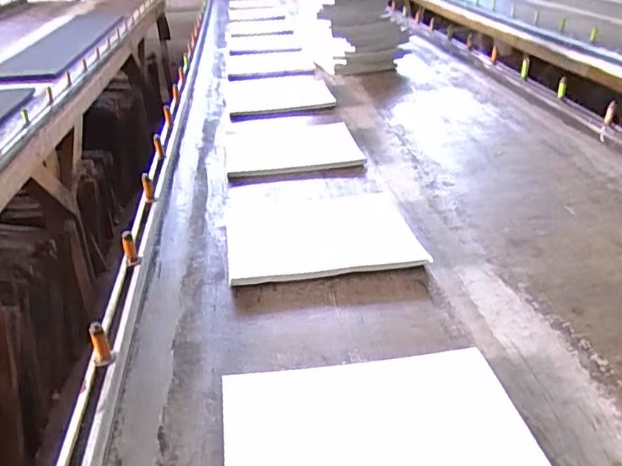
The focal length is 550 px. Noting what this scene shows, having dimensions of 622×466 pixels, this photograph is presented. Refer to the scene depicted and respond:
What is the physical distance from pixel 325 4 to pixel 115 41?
4.413ft

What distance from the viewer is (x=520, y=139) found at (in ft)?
3.924

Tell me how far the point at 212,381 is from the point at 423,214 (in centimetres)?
47.3

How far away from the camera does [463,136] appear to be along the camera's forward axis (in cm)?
124.0

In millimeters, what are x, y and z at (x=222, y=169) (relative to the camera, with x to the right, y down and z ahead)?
(-181, -131, 1135)

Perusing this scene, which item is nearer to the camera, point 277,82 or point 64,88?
point 277,82

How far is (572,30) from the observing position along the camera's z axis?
6.630 feet

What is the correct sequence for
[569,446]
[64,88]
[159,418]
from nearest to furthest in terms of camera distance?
[569,446] < [159,418] < [64,88]

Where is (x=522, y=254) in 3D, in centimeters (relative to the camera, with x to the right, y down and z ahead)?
(30.2, 3.0, 79.0)

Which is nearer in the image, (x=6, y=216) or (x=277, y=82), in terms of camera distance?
(x=277, y=82)

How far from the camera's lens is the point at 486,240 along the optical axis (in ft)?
2.715

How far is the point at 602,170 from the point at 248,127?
0.776m

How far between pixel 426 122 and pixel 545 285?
689 mm

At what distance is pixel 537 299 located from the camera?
690 millimetres

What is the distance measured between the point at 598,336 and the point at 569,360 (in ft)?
0.199

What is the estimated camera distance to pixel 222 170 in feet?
3.677

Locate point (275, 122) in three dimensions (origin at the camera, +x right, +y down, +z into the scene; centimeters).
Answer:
(-8.7, -27.1, 135.4)

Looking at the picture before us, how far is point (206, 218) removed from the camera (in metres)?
0.915

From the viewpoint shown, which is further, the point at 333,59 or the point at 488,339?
the point at 333,59

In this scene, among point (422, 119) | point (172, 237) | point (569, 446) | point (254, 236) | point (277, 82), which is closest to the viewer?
point (569, 446)

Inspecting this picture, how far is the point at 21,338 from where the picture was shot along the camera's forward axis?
1.524 metres

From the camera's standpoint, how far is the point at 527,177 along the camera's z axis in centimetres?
100.5

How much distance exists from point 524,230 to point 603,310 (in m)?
0.205
